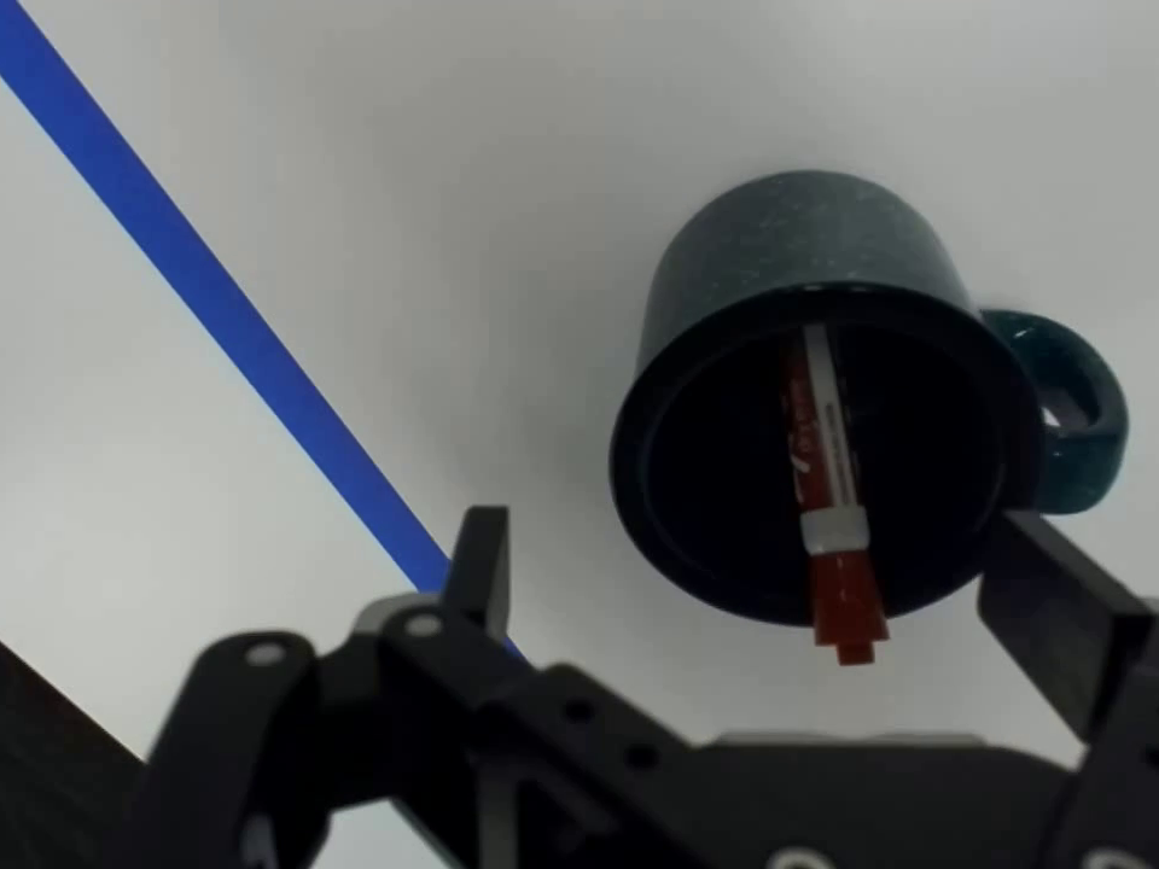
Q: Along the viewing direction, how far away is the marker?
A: Approx. 225 millimetres
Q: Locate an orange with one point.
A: I don't see an orange.
